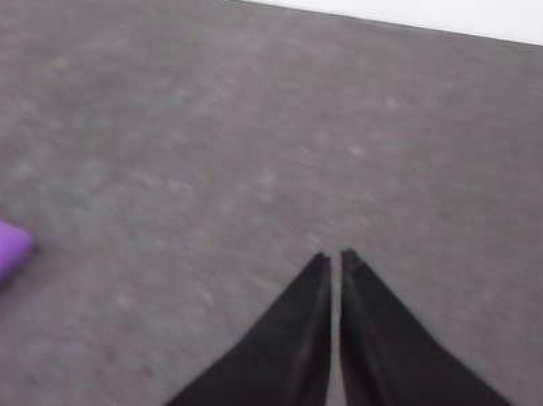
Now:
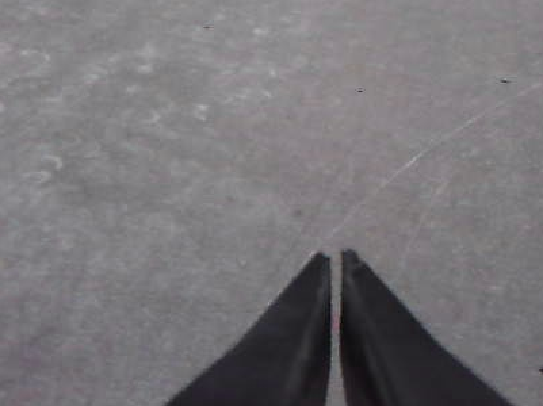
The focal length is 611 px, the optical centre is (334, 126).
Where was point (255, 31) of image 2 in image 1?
[351, 151]
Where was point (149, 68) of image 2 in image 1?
[268, 197]
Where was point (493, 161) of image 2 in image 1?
out of view
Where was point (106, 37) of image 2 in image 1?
[231, 163]
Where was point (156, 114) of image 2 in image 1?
[277, 246]
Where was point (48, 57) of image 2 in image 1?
[189, 188]
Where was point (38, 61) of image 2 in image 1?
[182, 193]
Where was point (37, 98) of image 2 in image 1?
[185, 232]
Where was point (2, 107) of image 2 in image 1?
[160, 242]
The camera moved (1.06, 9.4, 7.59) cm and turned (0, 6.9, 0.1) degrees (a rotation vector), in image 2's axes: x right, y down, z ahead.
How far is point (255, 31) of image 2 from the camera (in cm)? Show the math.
In image 1: (351, 151)
Lens distortion: small
Corrected for the turn = (351, 151) rotated by (0, -6.9, -0.1) degrees = (277, 151)
Parallax in y = 151 - 31 = 120 px
Pixels from centre = 151 - 126 = 25 px
Depth = (focal length × move down - pixels from centre × move ahead) / parallax = (611 × 9.4 - 25 × 7.59) / 120 = (5743.4 - 189.75) / 120 = 5553.65 / 120 = 46.3 cm
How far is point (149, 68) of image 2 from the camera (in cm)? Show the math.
In image 1: (268, 197)
Lens distortion: small
Corrected for the turn = (268, 197) rotated by (0, -6.9, -0.1) degrees = (192, 199)
Parallax in y = 199 - 68 = 131 px
Pixels from centre = 199 - 126 = 73 px
Depth = (focal length × move down - pixels from centre × move ahead) / parallax = (611 × 9.4 - 73 × 7.59) / 131 = (5743.4 - 554.07) / 131 = 5189.33 / 131 = 39.6 cm
